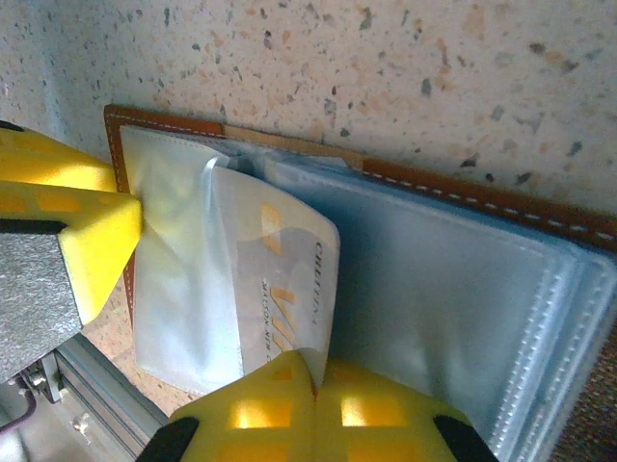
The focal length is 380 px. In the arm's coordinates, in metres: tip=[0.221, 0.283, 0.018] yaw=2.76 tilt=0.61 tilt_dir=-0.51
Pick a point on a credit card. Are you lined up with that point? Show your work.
Credit card: pixel (285, 269)
Spot straight below the gripper: (341, 347)
Error right in the picture ~ -0.008 m
Error up in the picture ~ 0.028 m
Picture right, in the arm's axes = (cos(yaw), sin(yaw)) = (cos(2.76), sin(2.76)) = (-0.928, 0.372)
Picture up, in the arm's axes = (-sin(yaw), cos(yaw)) = (-0.372, -0.928)
Move = error right * picture right + error up * picture up = -0.008 * (-0.928, 0.372) + 0.028 * (-0.372, -0.928) = (-0.003, -0.029) m
New position = tip + move = (0.221, 0.283) + (-0.003, -0.029) = (0.218, 0.254) m
Length of the move = sqrt((-0.003)**2 + (-0.029)**2) = 0.029 m
Lined up (within 0.02 m)? 0.029 >= 0.02, so no
